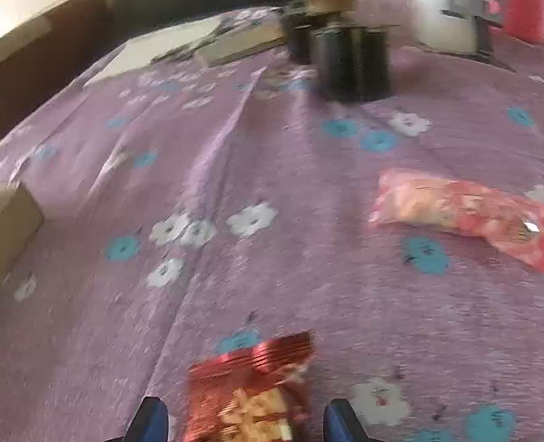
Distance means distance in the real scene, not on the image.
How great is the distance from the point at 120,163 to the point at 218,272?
0.157 metres

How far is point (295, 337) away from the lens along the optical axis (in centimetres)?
13.4

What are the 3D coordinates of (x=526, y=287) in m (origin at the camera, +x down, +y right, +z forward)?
(0.023, 0.113, 0.140)

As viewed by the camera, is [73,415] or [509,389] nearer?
[509,389]

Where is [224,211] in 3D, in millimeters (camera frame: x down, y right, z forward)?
(-6, -26, 211)

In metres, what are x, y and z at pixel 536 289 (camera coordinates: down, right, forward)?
(0.023, 0.118, 0.138)

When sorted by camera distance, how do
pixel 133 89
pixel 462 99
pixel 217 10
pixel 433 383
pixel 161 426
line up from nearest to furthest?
pixel 161 426, pixel 433 383, pixel 462 99, pixel 133 89, pixel 217 10

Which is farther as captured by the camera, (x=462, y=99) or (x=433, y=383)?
(x=462, y=99)

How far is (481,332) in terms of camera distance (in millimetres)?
131

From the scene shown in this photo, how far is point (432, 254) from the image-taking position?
163 mm

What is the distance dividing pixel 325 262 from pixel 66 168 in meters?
0.262

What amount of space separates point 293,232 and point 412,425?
10.7cm

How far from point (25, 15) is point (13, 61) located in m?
0.958

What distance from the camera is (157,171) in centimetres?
26.0

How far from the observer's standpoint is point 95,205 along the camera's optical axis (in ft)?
0.820

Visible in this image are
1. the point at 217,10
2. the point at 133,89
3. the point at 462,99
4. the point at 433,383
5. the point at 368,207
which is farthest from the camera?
the point at 217,10

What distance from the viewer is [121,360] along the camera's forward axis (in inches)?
6.03

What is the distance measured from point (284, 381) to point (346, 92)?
218 millimetres

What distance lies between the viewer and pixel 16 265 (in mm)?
226

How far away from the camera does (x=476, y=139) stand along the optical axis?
0.717ft

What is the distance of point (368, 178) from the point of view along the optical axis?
0.208m

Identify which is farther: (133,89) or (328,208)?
(133,89)

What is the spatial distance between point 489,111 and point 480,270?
0.489 ft
